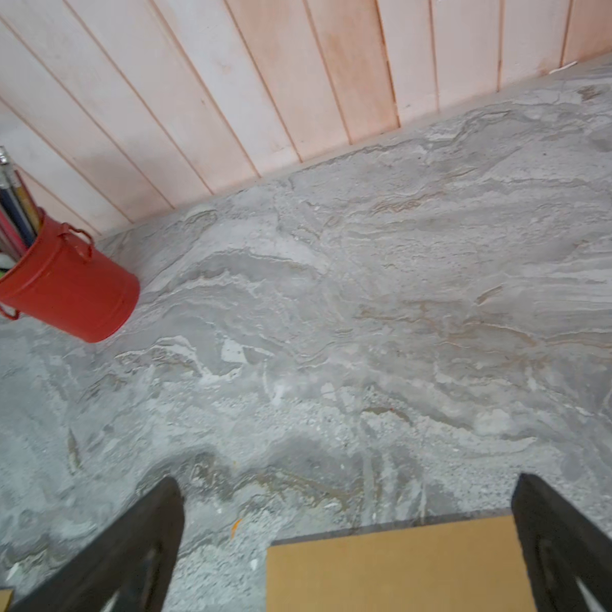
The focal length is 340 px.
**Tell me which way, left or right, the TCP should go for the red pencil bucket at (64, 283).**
Left.

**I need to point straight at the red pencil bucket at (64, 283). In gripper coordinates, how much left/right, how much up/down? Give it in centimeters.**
29.2 centimeters left; 5.1 centimeters down.

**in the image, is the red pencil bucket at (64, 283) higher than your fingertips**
Yes.

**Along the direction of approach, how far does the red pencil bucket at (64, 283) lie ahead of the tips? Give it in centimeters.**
25.0 centimeters.

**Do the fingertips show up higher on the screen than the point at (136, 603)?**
Yes.

